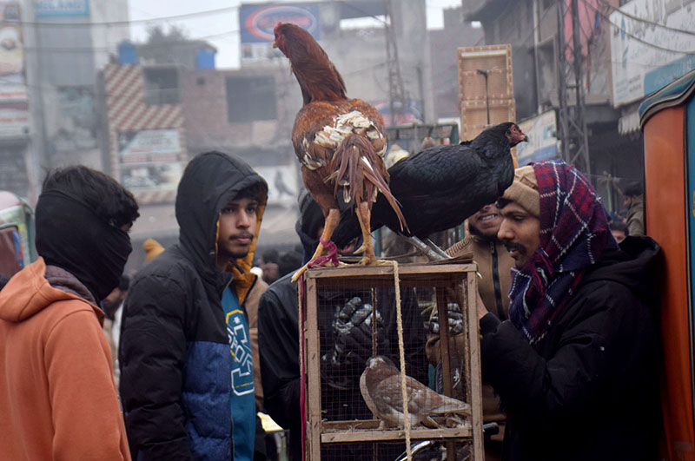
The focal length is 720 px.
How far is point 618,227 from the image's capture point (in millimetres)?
6645

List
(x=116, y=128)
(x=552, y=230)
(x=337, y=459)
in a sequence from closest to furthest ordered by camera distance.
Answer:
(x=552, y=230), (x=337, y=459), (x=116, y=128)

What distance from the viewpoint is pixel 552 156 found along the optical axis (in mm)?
11336

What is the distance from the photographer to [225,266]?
9.82ft

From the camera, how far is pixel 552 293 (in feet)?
7.65

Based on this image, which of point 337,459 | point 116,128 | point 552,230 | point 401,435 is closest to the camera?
point 401,435

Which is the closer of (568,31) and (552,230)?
(552,230)

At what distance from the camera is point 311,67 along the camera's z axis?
8.43 ft

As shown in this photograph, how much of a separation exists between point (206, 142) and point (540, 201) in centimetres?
3044

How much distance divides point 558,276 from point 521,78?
1196 centimetres

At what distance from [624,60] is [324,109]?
8.67 meters

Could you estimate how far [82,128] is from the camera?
103 ft

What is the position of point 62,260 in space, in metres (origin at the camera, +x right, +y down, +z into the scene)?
(-0.85, 0.09, 2.15)

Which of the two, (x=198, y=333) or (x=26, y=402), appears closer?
(x=26, y=402)

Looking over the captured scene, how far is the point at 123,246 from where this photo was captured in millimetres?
2293

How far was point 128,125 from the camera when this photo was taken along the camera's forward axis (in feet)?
99.5

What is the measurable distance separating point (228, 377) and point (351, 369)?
0.45m

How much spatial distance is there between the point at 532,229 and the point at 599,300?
13.1 inches

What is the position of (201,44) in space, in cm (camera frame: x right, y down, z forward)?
(-684, -874, 3391)

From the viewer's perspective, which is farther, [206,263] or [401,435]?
[206,263]

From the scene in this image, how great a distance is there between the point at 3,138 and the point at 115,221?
1207 inches

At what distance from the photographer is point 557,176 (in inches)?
92.5

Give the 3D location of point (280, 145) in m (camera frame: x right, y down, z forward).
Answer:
(-2.91, -3.68, 31.14)
